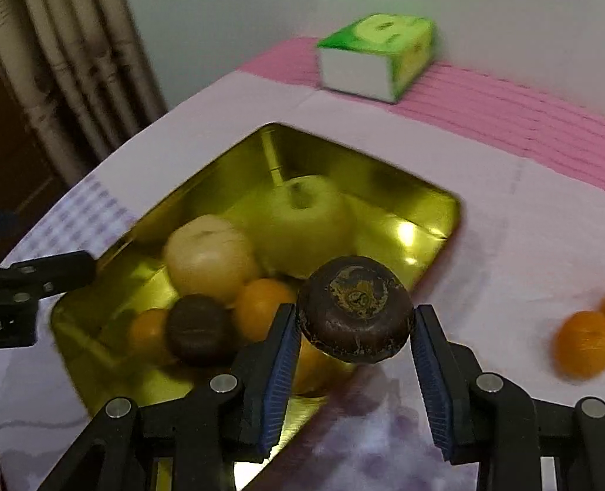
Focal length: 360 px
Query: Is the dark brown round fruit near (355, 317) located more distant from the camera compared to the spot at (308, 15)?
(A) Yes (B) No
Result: (B) No
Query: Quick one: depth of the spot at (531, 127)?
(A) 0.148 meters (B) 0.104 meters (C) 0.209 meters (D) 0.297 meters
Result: (D) 0.297 meters
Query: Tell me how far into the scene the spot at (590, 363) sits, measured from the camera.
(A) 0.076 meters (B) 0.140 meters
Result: (B) 0.140 meters
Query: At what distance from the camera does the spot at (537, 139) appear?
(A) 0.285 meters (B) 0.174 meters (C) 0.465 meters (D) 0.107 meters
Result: (A) 0.285 meters
